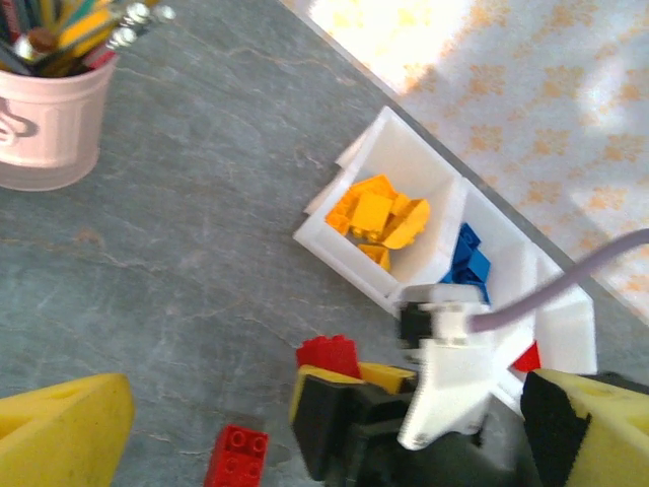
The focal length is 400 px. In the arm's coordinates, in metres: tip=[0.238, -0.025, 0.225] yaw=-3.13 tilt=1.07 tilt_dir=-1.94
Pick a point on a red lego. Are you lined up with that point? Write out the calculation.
Red lego: at (239, 446)
Where the gripper would land if lowered straight down: (139, 434)
Error right in the picture ≈ 0.063 m
Error up in the picture ≈ -0.006 m
Picture right, in the arm's axes = (cos(yaw), sin(yaw)) = (cos(-3.13), sin(-3.13)) = (-1.000, -0.012)
Picture up, in the arm's axes = (-sin(yaw), cos(yaw)) = (0.012, -1.000)
Move = error right × picture right + error up × picture up = 0.063 × (-1.000, -0.012) + (-0.006) × (0.012, -1.000) = (-0.063, 0.005) m
Goal = tip + move = (0.238, -0.025) + (-0.063, 0.005) = (0.175, -0.020) m
Length of the move = √((-0.063)² + 0.005²) = 0.063 m
Lined up (within 0.02 m)? 0.063 ≥ 0.02, so no
